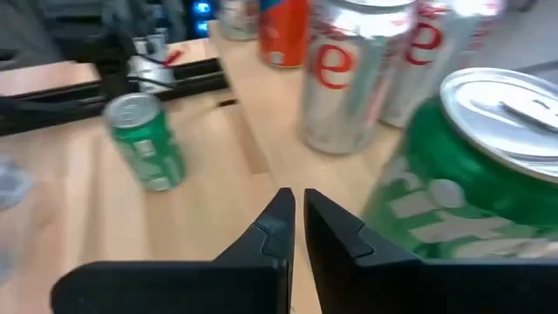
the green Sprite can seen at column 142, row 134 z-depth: 29.5 cm
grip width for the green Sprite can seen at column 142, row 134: 5.7 cm
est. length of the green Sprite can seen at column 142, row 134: 12.5 cm
